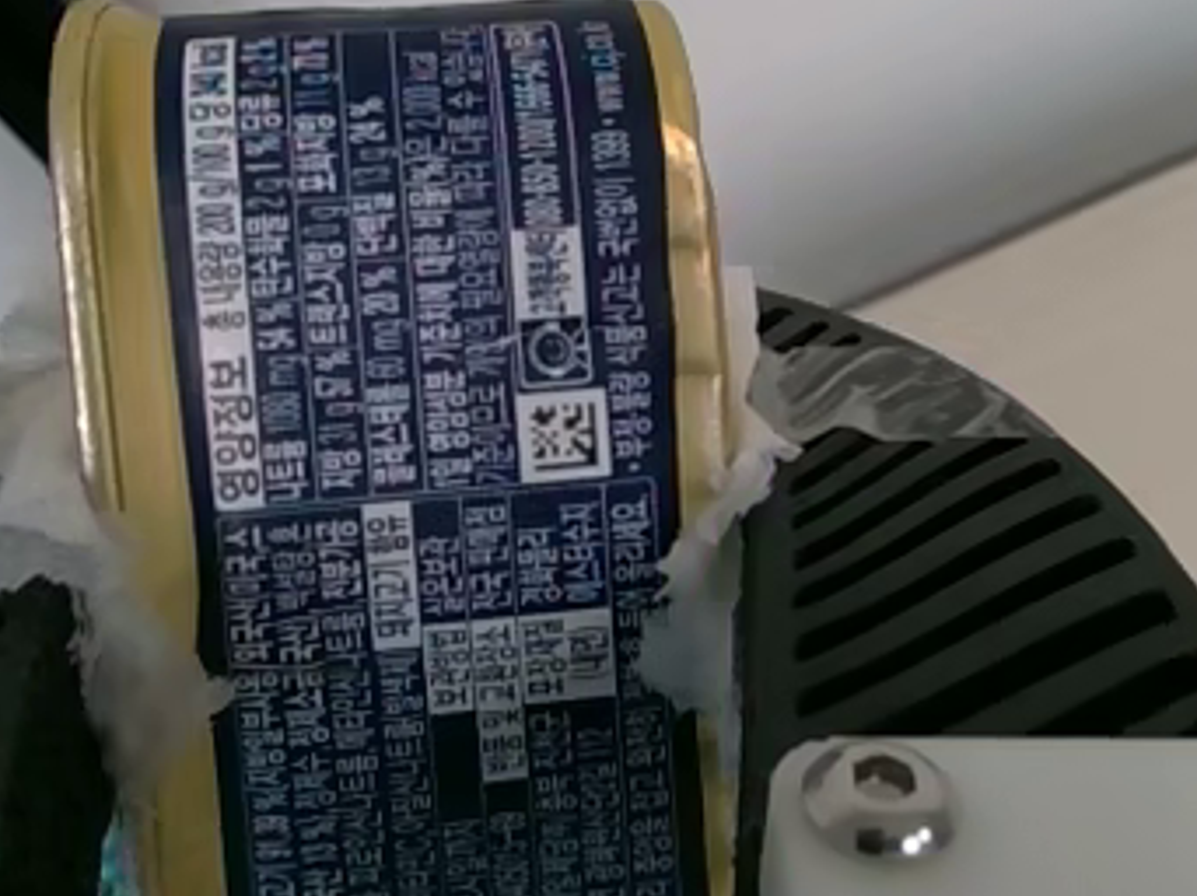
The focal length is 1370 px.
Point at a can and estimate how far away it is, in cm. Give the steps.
Position in the image: (390, 260)
Opposite edges: (133, 564), (707, 499)
Apparent size = sqrt((707 - 133)**2 + (564 - 499)**2) = 578 px
Real size ~ 4.2 cm
Depth = focal length * real size / apparent size = 1370 * 4.2 / 578 = 10.0 cm
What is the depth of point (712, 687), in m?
0.103
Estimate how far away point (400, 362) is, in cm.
9.9
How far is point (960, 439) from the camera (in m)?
0.105
